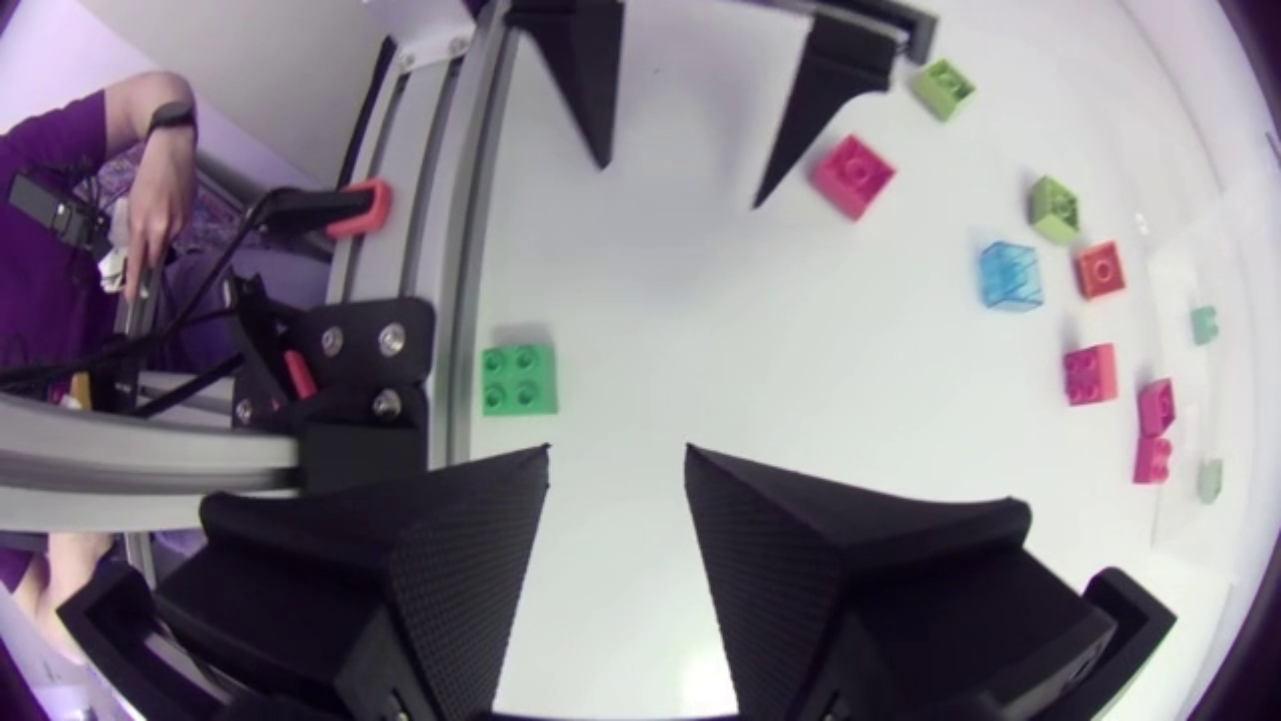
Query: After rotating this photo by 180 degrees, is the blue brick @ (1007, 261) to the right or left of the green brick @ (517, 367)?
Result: left
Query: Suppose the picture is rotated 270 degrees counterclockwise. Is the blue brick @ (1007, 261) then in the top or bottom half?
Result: bottom
